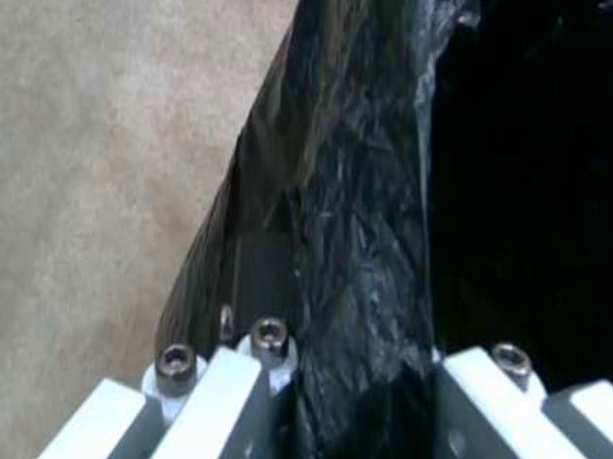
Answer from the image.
please estimate depth for point (141, 252)
Roughly is fine. Tell me briefly. 50 cm, roughly.
If I'm looking through this camera, how far away is point (42, 190)? Roughly is fine. Tell me briefly. It's about 46 cm away.
distance from camera to point (243, 407)? Roughly is fine. Tell me briefly. Around 8 cm.
How far does point (63, 254) lie from the point of view of this shot? Roughly is fine. Tell me briefly. 45 cm from the camera.
depth from camera for point (129, 428)
Roughly is fine. Tell me briefly. Roughly 7 cm from the viewpoint.
Would you say point (159, 257) lies more than 80 cm from where the camera is? No
Need depth of point (179, 15) from the camera. Roughly is fine. Tell me briefly. 66 cm from the camera.
